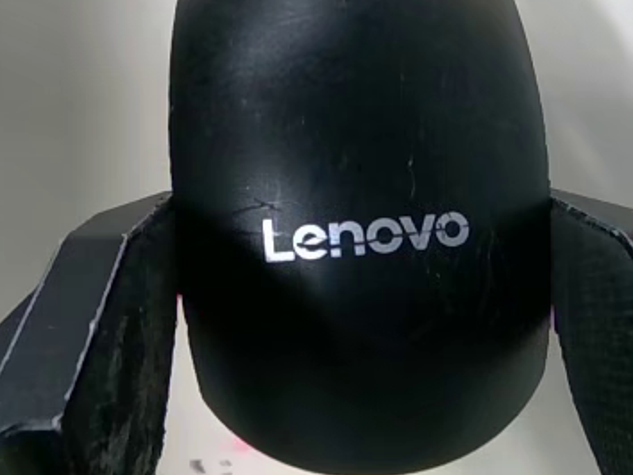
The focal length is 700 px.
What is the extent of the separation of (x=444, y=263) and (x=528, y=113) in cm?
2.8

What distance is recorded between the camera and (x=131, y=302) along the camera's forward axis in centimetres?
7.3

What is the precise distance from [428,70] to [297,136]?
0.020 meters

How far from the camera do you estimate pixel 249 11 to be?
94mm

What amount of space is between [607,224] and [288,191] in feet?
0.119

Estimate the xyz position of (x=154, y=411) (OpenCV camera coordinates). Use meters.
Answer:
(-0.018, 0.020, 0.080)

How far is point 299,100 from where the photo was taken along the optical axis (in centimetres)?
8.8

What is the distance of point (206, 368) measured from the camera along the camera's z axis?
9.5 centimetres

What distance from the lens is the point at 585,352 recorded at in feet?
0.278

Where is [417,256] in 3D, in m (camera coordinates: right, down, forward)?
(0.012, 0.002, 0.083)

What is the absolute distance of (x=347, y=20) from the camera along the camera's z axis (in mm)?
91

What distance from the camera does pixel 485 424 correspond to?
9.1 cm

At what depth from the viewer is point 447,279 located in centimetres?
8.4

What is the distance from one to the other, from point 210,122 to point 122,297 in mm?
31

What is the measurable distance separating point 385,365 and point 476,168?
1.05 inches

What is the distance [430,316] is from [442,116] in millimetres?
25

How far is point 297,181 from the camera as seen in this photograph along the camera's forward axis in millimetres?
85

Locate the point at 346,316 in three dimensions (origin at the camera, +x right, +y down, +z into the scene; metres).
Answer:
(0.003, 0.009, 0.083)
